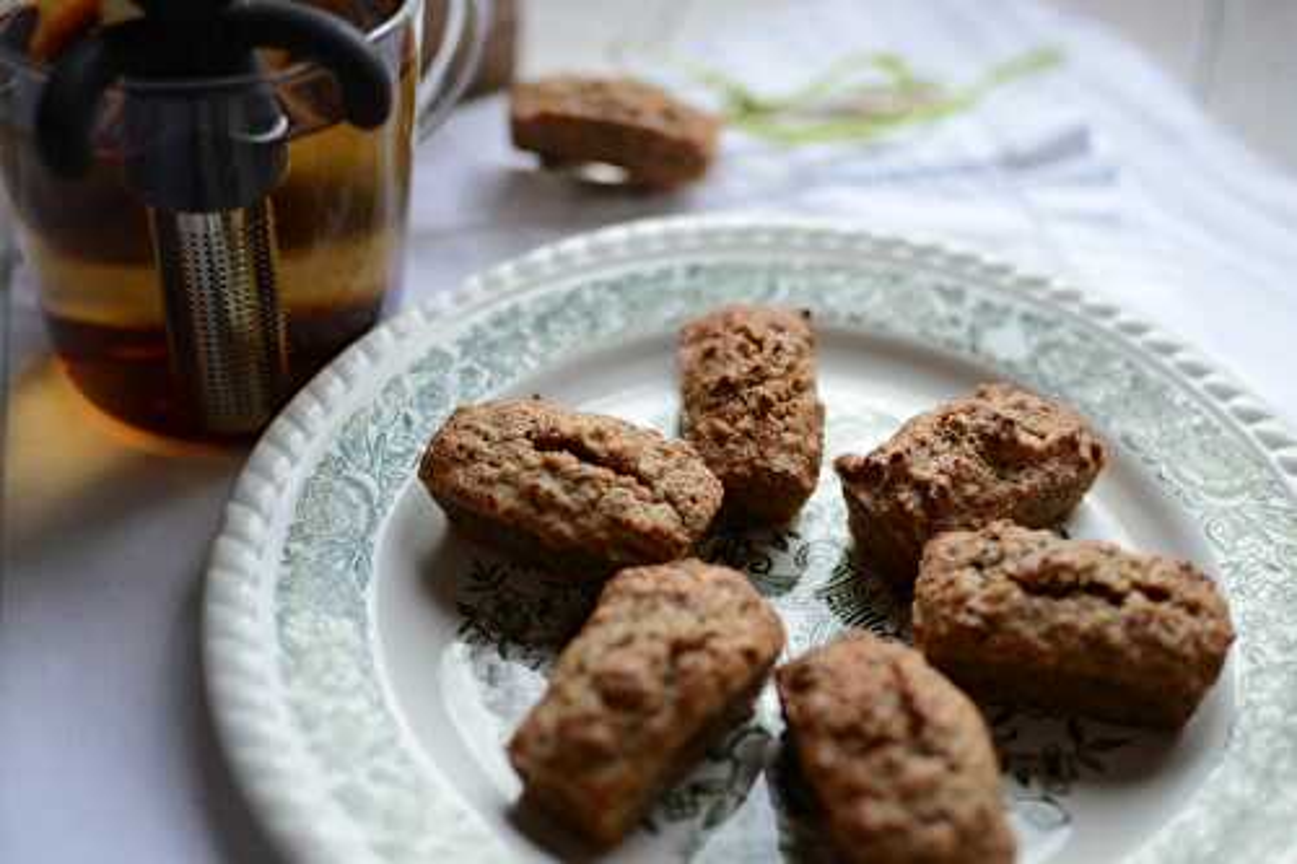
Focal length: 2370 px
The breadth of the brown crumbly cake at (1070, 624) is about 1.6 inches.
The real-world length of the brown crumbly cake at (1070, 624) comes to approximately 2.9 inches.
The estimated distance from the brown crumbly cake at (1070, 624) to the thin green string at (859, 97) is 11.3 inches.
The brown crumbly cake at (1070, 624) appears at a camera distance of 21.7 inches.
